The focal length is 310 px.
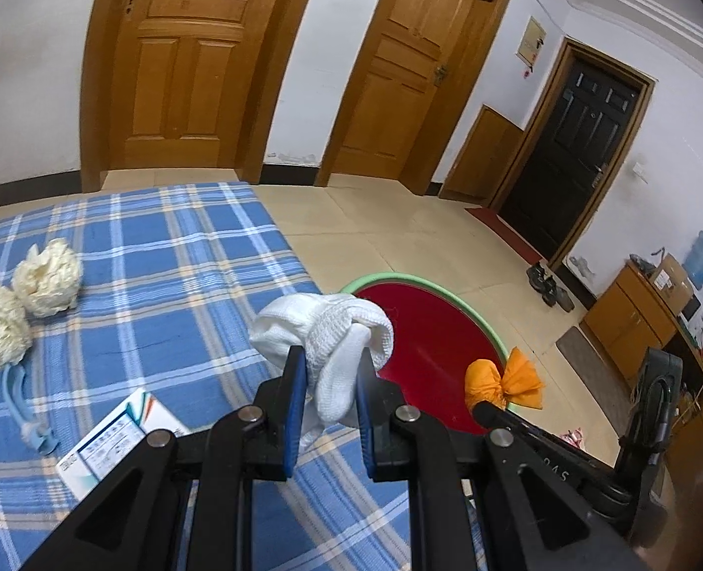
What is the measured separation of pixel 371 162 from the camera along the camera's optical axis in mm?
2107

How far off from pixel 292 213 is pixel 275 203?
0.11m

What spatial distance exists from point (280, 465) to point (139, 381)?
0.558ft

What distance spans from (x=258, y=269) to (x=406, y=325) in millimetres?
247

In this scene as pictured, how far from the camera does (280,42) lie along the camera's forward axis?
3.435 feet

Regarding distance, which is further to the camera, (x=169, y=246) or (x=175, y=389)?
(x=169, y=246)

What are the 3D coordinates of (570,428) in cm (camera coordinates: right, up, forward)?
(98.8, -64.3, 99.7)

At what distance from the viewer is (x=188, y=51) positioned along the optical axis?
1013 mm

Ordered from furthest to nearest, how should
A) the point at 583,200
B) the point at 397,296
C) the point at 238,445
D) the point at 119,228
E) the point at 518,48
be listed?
the point at 583,200 → the point at 518,48 → the point at 397,296 → the point at 119,228 → the point at 238,445

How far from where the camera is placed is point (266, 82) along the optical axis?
3.871ft

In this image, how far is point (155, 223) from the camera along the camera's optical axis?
28.3 cm

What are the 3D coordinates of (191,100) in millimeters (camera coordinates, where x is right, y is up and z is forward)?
(-820, 964, 1216)

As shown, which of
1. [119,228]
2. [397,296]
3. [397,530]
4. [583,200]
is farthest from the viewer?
[583,200]

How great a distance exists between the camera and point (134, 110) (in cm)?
107.6

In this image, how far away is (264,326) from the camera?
0.13 meters

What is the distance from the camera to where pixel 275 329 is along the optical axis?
0.13 m

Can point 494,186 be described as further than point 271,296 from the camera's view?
Yes

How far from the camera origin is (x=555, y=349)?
4.603 feet

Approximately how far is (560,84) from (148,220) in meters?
3.19

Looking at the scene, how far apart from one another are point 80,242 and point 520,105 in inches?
116.25

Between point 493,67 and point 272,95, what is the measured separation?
164.6 centimetres

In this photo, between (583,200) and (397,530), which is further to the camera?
(583,200)

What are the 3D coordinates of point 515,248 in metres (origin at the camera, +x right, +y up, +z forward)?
(1.354, 0.298, 2.259)
